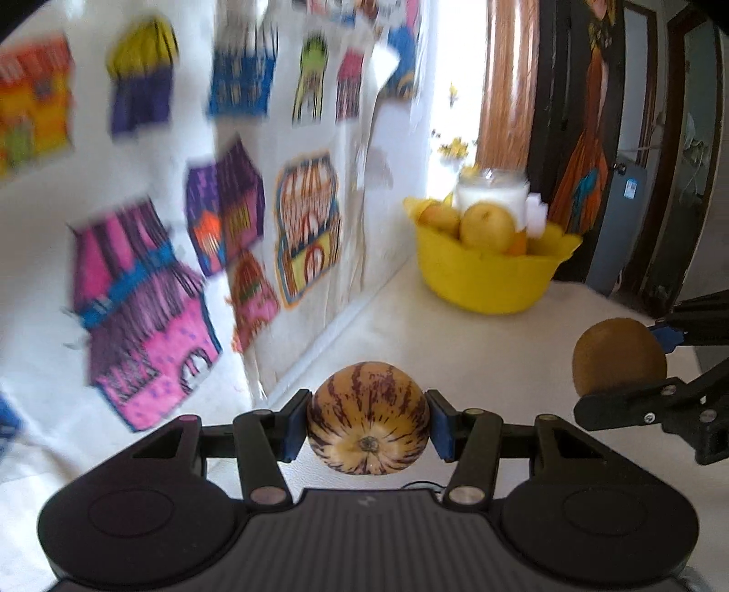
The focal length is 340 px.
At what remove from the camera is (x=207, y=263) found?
0.525 feet

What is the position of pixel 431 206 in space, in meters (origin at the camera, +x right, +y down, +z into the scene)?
(0.078, -0.134, 0.391)

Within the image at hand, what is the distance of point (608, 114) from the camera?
0.757 meters

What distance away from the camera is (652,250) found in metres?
1.634

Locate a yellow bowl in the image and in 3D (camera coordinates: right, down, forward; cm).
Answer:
(483, 283), at (12.1, -3.5, 33.8)

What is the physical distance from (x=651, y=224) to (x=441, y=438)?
2.463m

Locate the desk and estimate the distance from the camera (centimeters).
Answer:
[410, 328], 35.9 centimeters

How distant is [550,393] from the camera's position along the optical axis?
28.7cm

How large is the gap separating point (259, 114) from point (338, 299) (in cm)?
19.2

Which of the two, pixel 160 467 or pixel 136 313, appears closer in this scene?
pixel 160 467

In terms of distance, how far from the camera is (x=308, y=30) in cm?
15.6

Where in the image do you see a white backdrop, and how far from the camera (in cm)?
(192, 114), 11.8 cm

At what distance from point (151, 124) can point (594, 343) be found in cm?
22.9

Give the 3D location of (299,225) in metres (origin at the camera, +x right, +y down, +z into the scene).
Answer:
(-0.048, -0.064, 0.230)

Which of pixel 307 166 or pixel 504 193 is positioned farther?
pixel 504 193

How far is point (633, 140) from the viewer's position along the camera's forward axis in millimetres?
1456

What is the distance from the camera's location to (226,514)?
0.050 meters

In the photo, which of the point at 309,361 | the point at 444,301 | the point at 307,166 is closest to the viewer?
the point at 307,166

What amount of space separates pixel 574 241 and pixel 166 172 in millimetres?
412

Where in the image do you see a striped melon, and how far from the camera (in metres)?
(368,417), 0.121 metres

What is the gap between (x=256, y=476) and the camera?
67 millimetres
